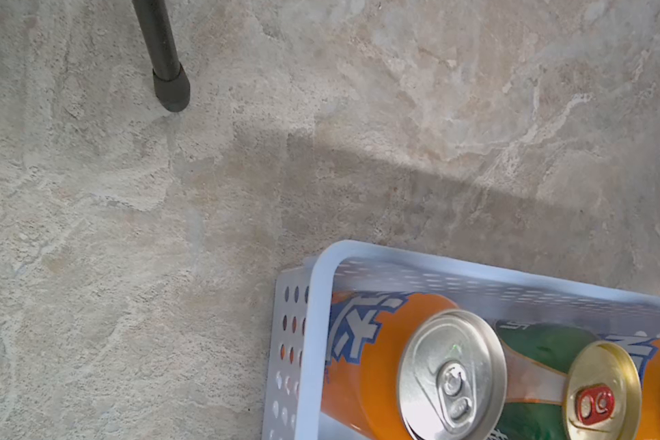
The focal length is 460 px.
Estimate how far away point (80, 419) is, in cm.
23.1
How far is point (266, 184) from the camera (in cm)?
27.0
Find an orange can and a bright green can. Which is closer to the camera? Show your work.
Orange can: pixel (416, 356), depth ≈ 17.4 cm
Bright green can: pixel (571, 413), depth ≈ 20.3 cm
Compare the depths: 17.4 < 20.3
Answer: orange can
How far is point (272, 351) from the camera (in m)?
0.27
